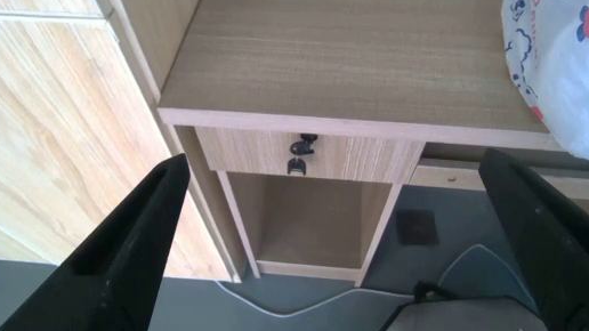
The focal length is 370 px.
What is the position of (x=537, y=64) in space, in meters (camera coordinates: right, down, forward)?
(0.247, -0.103, 0.386)

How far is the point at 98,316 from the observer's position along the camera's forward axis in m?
0.075

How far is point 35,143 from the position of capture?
1.688ft

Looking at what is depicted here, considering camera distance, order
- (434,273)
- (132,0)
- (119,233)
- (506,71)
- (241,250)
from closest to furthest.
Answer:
(119,233)
(132,0)
(506,71)
(241,250)
(434,273)

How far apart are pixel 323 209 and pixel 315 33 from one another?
584 mm

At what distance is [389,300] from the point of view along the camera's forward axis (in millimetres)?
1000

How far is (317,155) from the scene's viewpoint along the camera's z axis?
0.505 metres

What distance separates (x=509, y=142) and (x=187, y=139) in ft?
1.306

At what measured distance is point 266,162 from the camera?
529 millimetres

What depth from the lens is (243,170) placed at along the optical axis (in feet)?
1.812

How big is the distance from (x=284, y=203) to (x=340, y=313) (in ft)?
1.066

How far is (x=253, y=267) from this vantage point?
95.8cm

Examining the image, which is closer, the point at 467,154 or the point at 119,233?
the point at 119,233

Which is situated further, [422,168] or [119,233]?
[422,168]

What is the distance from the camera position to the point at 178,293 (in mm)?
1017

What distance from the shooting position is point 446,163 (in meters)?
0.515

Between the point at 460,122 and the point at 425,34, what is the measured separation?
15.5 centimetres

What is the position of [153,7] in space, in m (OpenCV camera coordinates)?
(-0.155, -0.173, 0.421)

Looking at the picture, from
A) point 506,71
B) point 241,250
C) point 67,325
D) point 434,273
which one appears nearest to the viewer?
point 67,325

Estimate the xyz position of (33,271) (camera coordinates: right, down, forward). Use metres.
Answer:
(-0.753, 0.305, 1.074)

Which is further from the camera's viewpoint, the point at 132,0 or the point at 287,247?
the point at 287,247

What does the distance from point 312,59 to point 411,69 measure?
12.4 cm

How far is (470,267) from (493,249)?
96 mm
